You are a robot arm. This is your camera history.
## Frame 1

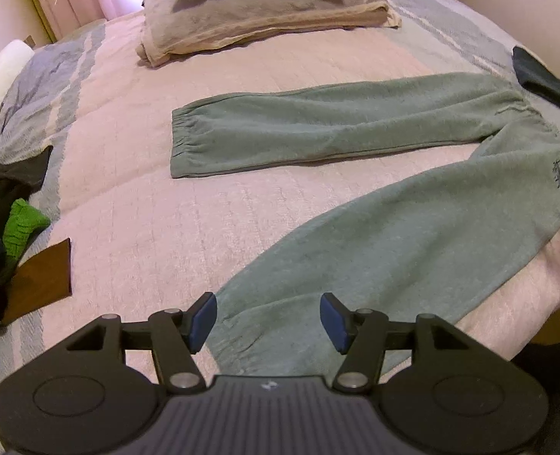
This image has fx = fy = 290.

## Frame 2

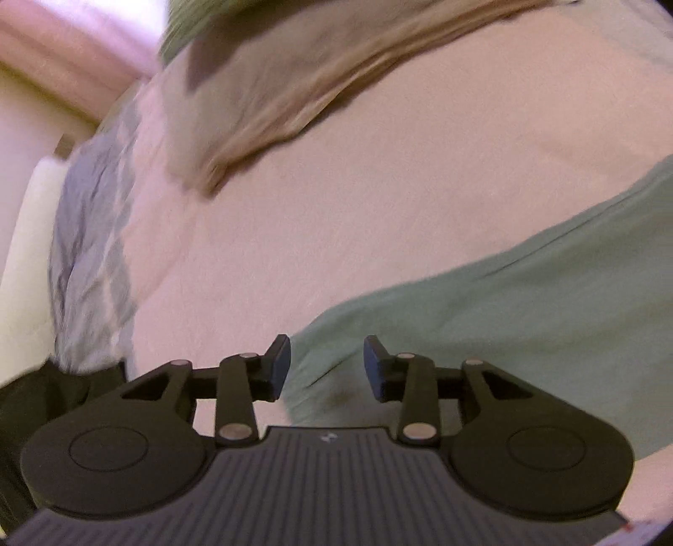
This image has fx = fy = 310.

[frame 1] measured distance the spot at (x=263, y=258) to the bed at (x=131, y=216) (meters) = 0.219
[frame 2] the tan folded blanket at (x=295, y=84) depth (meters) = 0.324
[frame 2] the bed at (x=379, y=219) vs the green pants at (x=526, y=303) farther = bed
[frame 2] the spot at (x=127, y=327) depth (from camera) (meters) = 0.438
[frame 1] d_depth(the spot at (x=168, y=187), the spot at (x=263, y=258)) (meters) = 0.086
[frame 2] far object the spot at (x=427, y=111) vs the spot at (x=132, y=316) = spot at (x=132, y=316)
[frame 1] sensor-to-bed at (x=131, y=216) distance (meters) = 0.382
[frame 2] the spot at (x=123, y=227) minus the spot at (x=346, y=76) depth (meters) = 0.182
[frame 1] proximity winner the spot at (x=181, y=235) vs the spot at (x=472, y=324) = spot at (x=472, y=324)
